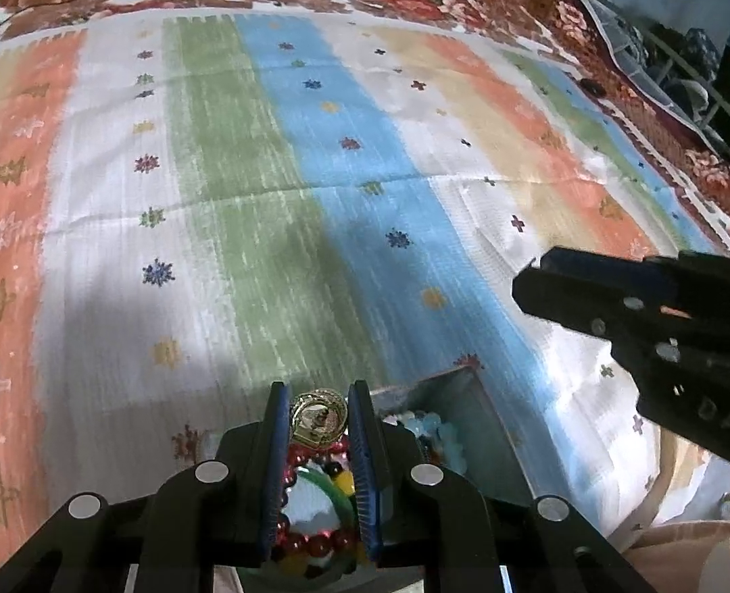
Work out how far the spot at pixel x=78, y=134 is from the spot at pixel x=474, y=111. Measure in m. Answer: roughly 0.471 m
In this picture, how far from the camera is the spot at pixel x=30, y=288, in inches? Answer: roughly 8.6 in
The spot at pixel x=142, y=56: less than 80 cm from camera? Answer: yes
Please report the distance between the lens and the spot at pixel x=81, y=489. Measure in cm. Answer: roughly 16.8 cm
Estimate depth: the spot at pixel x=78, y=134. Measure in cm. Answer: roughly 30.3 cm
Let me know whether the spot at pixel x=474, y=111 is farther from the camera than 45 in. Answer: no
